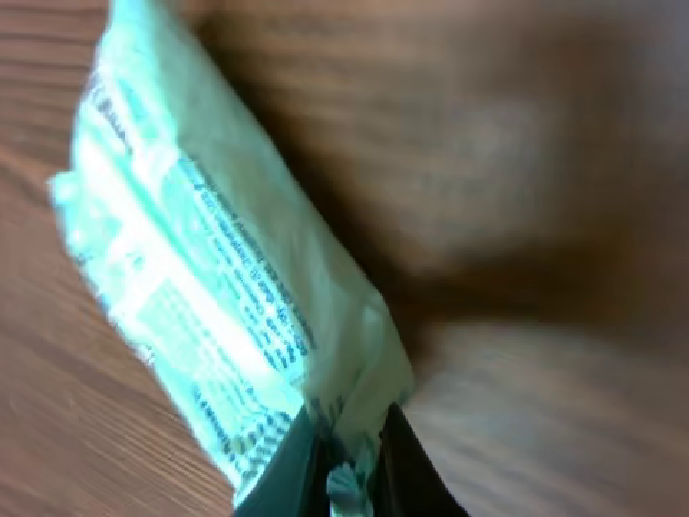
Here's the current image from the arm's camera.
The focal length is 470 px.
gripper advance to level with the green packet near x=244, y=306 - 1 cm
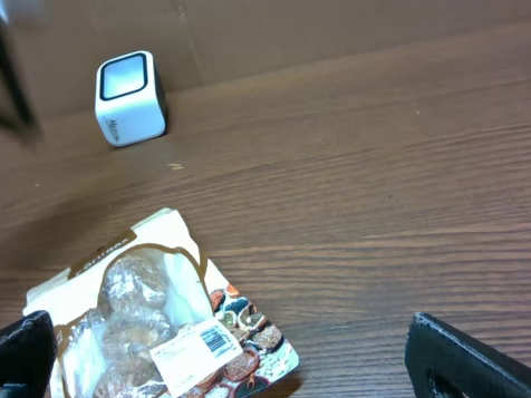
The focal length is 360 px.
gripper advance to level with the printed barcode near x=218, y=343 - 9 cm
